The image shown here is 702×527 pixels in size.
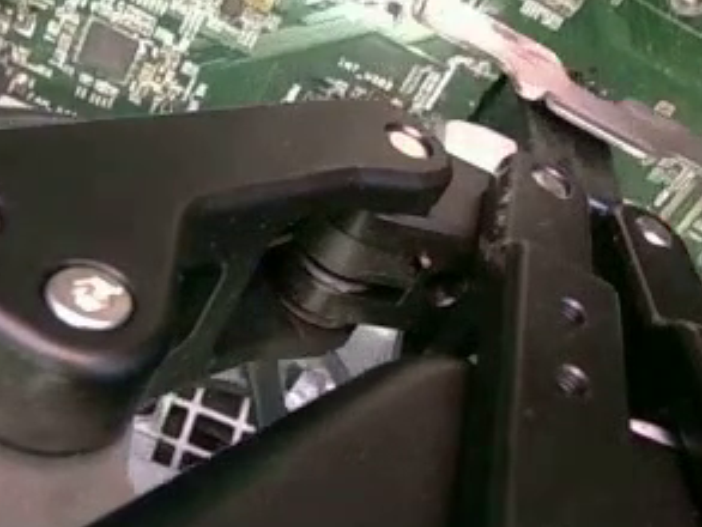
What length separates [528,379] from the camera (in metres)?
0.080

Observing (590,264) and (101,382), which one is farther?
(590,264)

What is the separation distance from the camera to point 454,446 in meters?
0.079

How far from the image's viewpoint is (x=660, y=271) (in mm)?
119

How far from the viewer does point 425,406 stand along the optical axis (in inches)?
3.24

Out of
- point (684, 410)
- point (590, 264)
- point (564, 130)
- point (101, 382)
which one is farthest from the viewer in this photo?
point (564, 130)

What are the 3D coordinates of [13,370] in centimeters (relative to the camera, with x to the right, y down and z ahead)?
(-2.3, 0.7, 6.9)

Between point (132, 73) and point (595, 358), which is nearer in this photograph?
point (595, 358)

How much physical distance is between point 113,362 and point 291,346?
0.040m

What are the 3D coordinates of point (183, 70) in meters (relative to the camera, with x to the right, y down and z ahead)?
(-0.036, -0.042, 0.210)

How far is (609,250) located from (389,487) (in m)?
0.065

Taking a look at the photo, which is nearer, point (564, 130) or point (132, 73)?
point (564, 130)

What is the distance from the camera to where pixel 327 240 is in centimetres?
11.0

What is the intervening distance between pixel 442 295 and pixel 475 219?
0.011 metres

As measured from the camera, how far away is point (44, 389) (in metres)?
0.069

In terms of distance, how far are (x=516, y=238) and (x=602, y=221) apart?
0.096 ft

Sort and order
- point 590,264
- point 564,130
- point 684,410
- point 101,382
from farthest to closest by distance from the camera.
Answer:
point 564,130 > point 590,264 > point 684,410 > point 101,382

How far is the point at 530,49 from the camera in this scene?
0.161 metres

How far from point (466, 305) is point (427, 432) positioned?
0.082ft

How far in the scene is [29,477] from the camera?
0.235 feet

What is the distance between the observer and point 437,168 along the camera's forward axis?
0.115 metres

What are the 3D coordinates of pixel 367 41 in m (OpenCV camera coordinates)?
(0.004, -0.047, 0.200)
